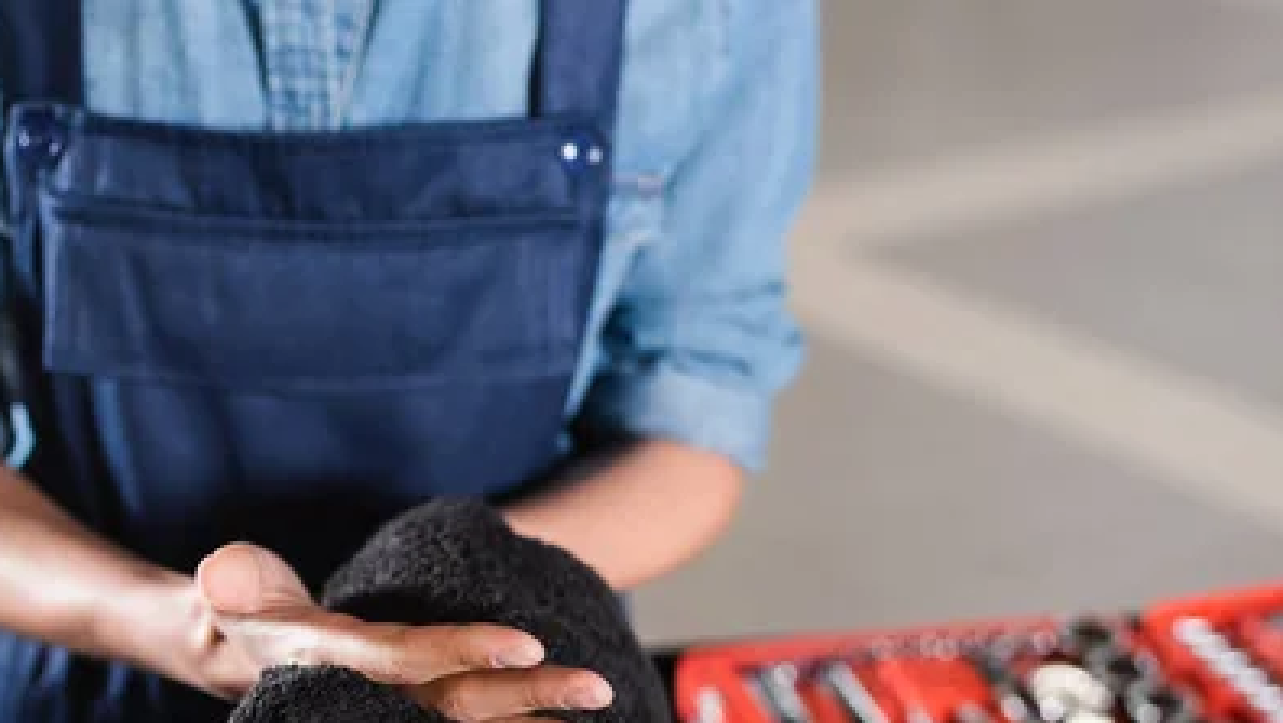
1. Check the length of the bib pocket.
About 0.219 m.
